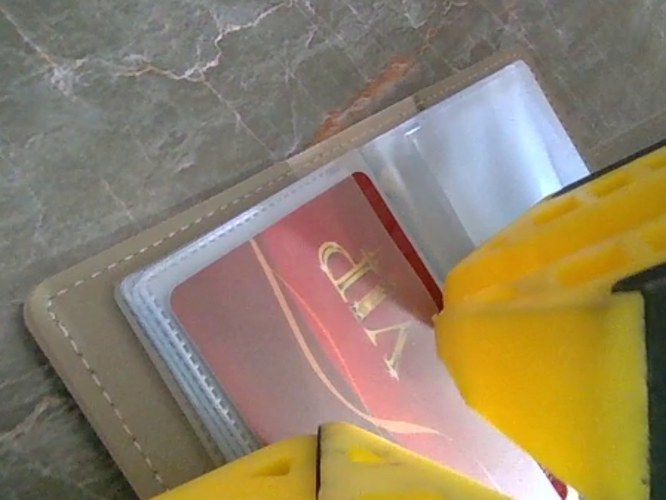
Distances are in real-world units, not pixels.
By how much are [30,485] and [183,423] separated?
24 millimetres

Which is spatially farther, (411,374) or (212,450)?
(411,374)

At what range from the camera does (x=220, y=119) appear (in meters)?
0.12

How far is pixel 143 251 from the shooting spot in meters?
0.10

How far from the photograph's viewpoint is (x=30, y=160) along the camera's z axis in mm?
95

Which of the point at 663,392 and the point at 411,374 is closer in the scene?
the point at 663,392

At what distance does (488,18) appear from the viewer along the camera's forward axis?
0.18 m

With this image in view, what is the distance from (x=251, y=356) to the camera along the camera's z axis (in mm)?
102

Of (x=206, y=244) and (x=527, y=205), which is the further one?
(x=527, y=205)

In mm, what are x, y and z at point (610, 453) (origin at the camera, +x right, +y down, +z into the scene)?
(38, 28, 80)

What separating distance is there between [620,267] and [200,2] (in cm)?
9.6

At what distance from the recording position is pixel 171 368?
9.5 cm

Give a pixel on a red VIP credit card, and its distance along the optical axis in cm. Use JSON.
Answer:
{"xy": [298, 316], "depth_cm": 10.9}

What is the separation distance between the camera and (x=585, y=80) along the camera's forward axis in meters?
0.21

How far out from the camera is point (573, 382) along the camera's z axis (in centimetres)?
8.2

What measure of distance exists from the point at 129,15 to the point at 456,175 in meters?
0.08

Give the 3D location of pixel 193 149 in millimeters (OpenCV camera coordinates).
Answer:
(-27, -20, 112)

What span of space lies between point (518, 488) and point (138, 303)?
0.291 feet
